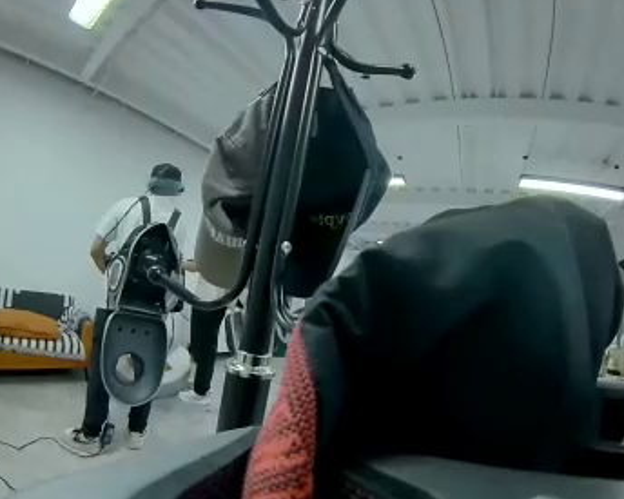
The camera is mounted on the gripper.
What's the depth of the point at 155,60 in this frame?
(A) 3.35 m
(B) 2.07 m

(B) 2.07 m

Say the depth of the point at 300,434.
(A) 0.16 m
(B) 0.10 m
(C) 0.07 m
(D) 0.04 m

(C) 0.07 m

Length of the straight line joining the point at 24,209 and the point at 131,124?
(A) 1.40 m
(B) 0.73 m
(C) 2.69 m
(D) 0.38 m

(A) 1.40 m

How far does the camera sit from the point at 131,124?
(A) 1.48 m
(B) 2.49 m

(B) 2.49 m

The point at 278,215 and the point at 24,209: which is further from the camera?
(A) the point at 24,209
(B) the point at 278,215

(A) the point at 24,209

